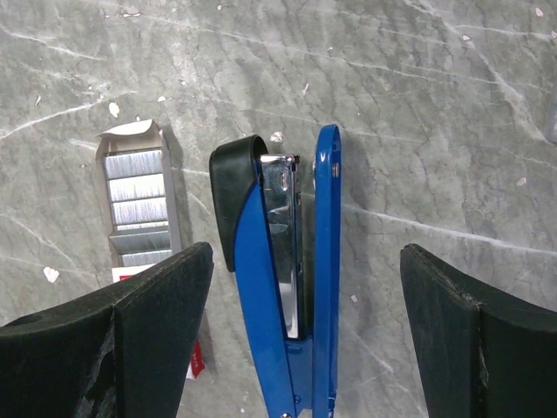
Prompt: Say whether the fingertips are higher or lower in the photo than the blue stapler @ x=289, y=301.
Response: higher

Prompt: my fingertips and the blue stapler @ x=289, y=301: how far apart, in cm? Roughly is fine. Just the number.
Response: 5

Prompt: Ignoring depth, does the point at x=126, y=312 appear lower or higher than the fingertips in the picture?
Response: lower

